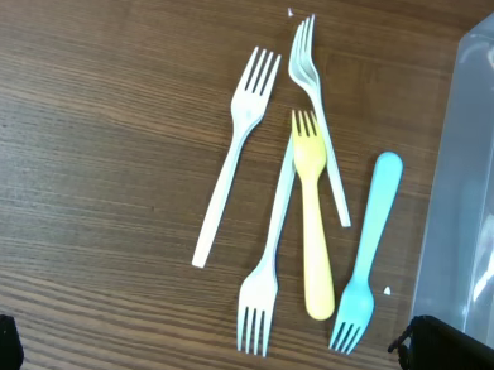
Say left or right: where is the gripper relative to the white fork @ x=250, y=99 in the picture?
=> Left
The spot occupied by the yellow fork @ x=307, y=138 is where the white fork @ x=250, y=99 needs to end up; what move in the camera's left/right, up/down and forward/back directions gets it there? Round it.
=> Right 4 cm / down 3 cm / back 0 cm
